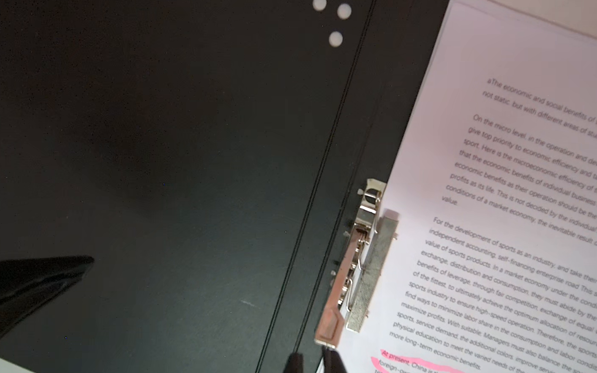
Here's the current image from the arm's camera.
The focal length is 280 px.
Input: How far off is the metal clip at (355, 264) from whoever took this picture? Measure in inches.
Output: 6.9
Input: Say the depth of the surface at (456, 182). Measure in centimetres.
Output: 16.5
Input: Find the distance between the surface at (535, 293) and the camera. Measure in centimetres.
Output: 16.2
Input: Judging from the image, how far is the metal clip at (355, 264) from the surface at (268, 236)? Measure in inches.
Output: 2.3
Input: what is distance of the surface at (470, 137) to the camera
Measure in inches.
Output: 6.4
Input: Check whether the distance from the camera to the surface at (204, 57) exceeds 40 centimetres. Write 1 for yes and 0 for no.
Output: 0
